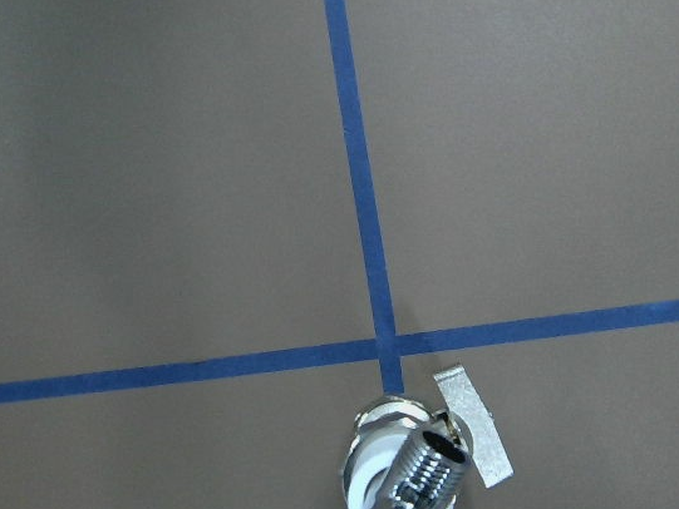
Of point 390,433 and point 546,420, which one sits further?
point 546,420

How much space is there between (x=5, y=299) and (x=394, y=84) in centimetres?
22.6

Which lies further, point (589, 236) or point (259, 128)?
point (259, 128)

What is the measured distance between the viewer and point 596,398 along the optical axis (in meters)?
0.27

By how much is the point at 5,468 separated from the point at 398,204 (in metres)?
0.24

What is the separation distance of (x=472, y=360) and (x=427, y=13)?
0.17 metres

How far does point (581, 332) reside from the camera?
0.27 m

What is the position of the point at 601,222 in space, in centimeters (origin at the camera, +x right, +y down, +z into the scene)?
(12.3, -1.5, 26.8)

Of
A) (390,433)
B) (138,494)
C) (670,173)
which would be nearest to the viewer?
(390,433)

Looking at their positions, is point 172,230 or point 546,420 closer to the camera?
point 546,420

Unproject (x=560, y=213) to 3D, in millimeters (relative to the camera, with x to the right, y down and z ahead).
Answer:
(104, -19, 270)

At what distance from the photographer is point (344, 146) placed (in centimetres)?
28.3

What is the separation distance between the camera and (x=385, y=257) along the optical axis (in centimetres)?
27.9

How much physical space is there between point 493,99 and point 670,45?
3.35 inches

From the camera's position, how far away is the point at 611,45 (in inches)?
10.62

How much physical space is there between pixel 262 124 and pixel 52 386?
6.69 inches

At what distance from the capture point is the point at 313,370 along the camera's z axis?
28.1cm

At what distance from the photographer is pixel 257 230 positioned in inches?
11.30

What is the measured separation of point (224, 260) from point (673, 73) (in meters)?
0.23

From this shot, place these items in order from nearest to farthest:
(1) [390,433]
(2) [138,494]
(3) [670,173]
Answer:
(1) [390,433] → (3) [670,173] → (2) [138,494]

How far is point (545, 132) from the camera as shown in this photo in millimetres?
272

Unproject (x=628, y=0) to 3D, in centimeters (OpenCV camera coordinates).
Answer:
(13.7, -12.0, 27.0)

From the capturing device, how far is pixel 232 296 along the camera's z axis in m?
0.29
